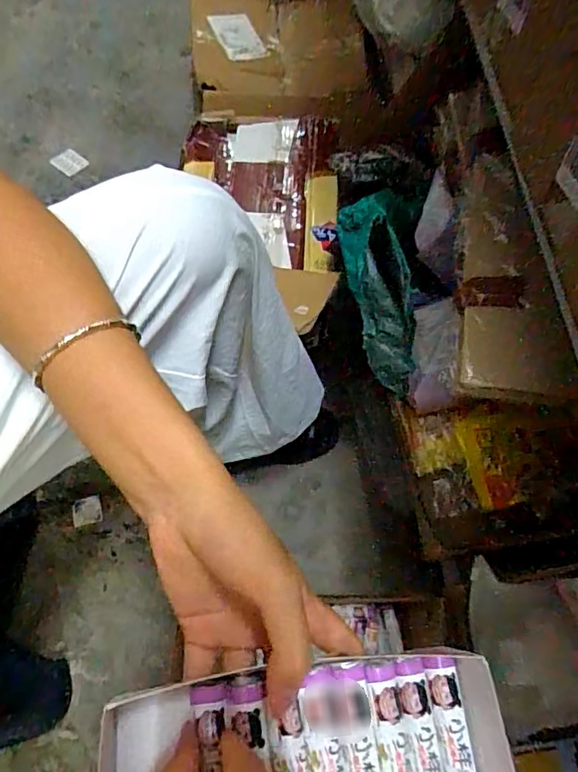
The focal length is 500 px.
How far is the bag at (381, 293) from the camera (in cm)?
57.9
